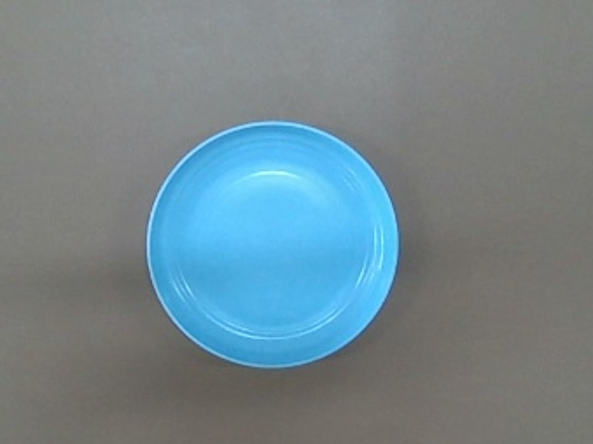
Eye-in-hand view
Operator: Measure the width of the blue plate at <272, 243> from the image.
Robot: 197 millimeters
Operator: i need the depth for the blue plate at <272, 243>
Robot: 550 millimeters
